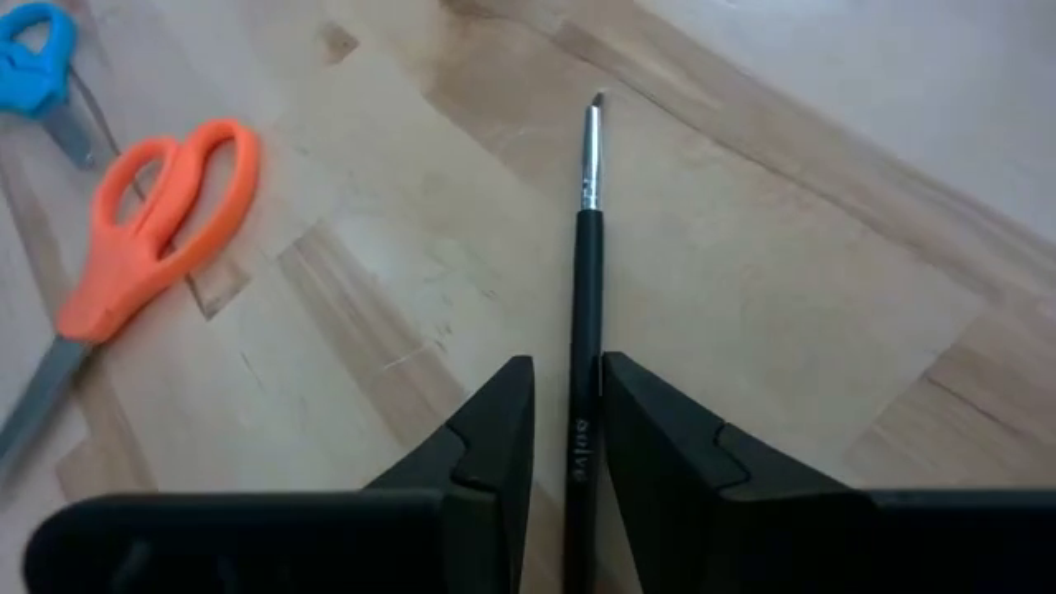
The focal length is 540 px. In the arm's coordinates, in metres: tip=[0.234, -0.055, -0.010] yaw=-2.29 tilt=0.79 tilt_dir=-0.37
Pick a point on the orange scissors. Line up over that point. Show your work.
Orange scissors: at (129, 266)
Where the gripper would land: (579, 388)
Offset right in the image ≈ -0.130 m
Offset up in the image ≈ 0.040 m
Image right, in the arm's axes = (cos(yaw), sin(yaw)) = (cos(-2.29), sin(-2.29)) = (-0.659, -0.752)
Image up, in the arm's axes = (-sin(yaw), cos(yaw)) = (0.752, -0.659)
Move = offset right * image right + offset up * image up = -0.130 * (-0.659, -0.752) + 0.040 * (0.752, -0.659) = (0.116, 0.071) m
Target = tip + move = (0.234, -0.055) + (0.116, 0.071) = (0.350, 0.016) m
Distance to move = sqrt(0.116^2 + 0.071^2) = 0.136 m
Already lined up (within 0.02 m)? 0.136 >= 0.02, so no
